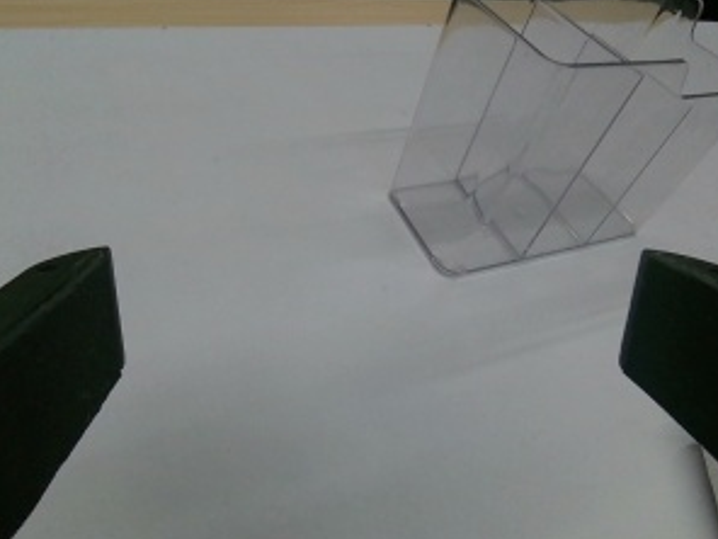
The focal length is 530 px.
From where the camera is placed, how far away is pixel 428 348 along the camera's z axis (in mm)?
209

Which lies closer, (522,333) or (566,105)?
(566,105)

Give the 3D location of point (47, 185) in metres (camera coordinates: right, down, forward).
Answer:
(-0.135, -0.036, 0.221)

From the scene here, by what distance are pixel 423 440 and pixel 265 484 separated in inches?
2.19

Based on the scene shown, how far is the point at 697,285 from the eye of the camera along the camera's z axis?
0.080 m

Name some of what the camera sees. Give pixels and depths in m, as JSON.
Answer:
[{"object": "organiser", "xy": [561, 129], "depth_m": 0.189}]

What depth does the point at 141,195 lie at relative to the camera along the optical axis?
0.230m

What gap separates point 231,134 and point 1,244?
121 mm

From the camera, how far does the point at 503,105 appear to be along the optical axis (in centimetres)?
19.0

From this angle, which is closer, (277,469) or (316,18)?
(277,469)

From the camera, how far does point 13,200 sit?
0.212 meters

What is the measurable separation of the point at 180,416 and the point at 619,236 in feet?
0.771

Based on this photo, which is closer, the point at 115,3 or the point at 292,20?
the point at 115,3

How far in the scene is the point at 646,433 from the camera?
0.673 ft

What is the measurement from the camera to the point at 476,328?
0.727 feet

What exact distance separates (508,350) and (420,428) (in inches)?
2.17

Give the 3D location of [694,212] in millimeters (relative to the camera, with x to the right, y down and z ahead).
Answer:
(197, -34, 315)

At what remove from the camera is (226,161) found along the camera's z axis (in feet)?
0.844
